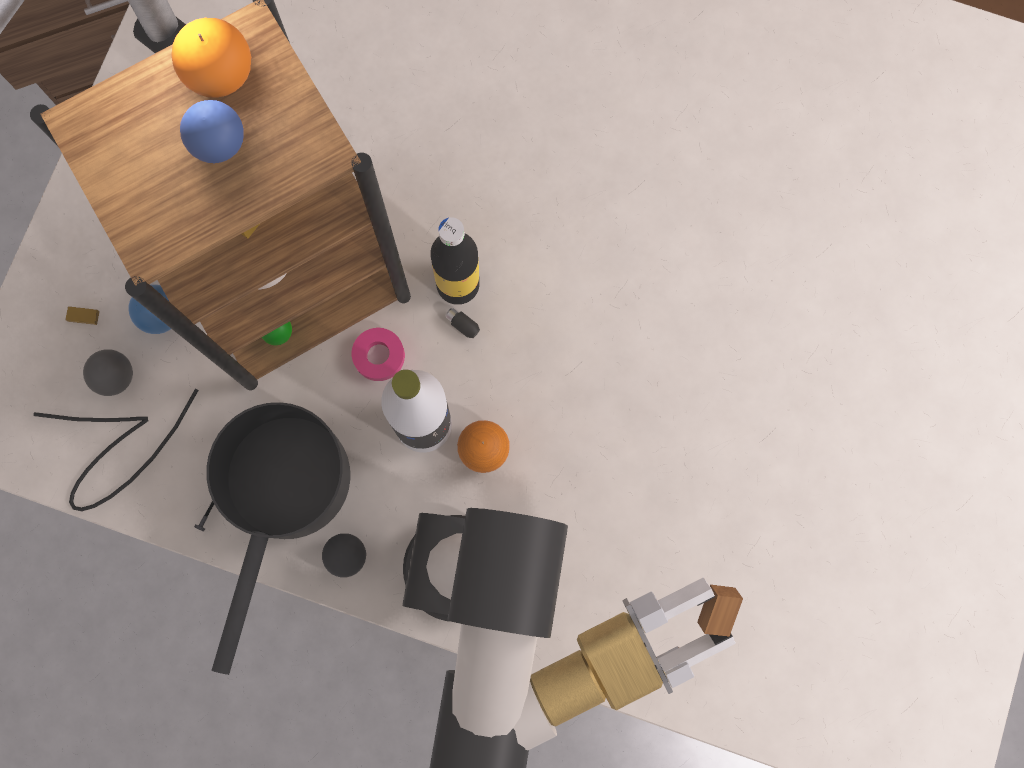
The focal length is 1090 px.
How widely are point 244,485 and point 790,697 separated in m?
0.77

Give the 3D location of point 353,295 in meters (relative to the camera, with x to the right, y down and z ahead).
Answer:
(-0.217, -0.121, 1.493)

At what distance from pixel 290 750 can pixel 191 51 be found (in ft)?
5.57

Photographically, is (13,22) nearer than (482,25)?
No

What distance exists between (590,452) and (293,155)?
0.62 m

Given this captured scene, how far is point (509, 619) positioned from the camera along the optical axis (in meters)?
1.04

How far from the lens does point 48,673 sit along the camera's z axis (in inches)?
91.02

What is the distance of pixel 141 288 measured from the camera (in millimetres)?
1006

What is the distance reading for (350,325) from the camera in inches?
58.71

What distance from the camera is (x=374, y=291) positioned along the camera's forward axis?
4.903 feet

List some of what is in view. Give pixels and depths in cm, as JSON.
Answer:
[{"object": "ball", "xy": [107, 372], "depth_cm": 141.9}]

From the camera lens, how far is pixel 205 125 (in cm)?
97.7

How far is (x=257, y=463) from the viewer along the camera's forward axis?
145.6 centimetres

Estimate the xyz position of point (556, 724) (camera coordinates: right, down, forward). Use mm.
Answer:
(48, 369, 1184)

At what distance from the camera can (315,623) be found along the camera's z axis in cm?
233.9

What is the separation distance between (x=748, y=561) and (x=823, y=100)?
66.8 centimetres

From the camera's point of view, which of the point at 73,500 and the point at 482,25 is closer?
the point at 73,500

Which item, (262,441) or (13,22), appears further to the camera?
(13,22)
